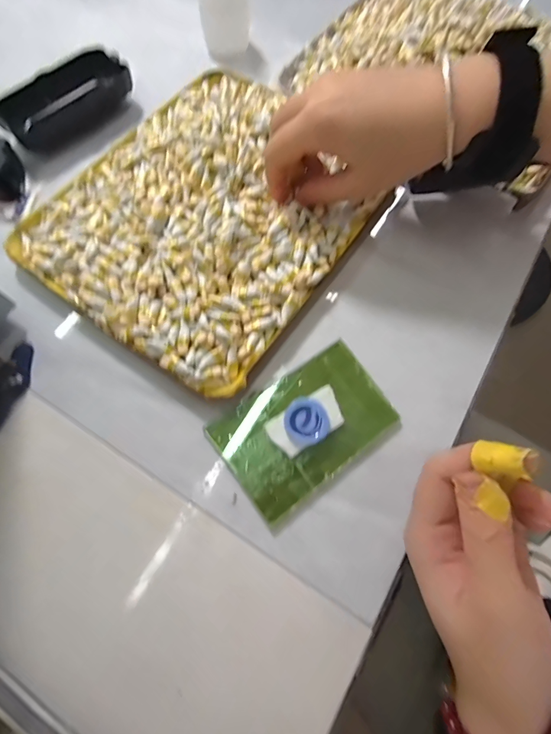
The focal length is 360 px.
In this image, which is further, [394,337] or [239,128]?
[239,128]

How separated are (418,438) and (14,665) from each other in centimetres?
23.4

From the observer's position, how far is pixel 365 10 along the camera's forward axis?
343mm

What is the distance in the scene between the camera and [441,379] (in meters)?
0.238

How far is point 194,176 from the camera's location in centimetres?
26.1

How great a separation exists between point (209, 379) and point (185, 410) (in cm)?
2.6

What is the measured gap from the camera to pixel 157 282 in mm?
235

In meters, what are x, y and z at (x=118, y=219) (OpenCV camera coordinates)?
(-0.110, -0.103, 0.253)

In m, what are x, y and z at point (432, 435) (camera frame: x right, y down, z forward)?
(0.096, 0.042, 0.221)

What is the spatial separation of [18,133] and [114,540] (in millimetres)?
307

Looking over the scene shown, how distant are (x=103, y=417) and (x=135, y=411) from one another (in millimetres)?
20

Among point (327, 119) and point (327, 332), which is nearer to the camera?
point (327, 119)

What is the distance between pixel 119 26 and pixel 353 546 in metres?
0.516

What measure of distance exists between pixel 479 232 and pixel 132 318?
0.257 m

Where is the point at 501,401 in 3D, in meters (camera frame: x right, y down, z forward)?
(0.739, 0.113, 1.180)

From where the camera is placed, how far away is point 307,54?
0.321 m

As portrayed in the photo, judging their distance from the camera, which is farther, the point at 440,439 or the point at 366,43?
the point at 366,43

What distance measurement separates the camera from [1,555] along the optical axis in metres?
0.188

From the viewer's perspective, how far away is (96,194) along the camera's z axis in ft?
0.870

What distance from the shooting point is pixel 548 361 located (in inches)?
43.42

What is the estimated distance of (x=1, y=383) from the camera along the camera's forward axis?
0.222 metres

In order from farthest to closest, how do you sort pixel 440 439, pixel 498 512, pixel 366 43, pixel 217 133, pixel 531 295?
pixel 531 295 > pixel 366 43 > pixel 217 133 > pixel 440 439 > pixel 498 512

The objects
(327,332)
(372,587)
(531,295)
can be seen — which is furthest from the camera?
(531,295)
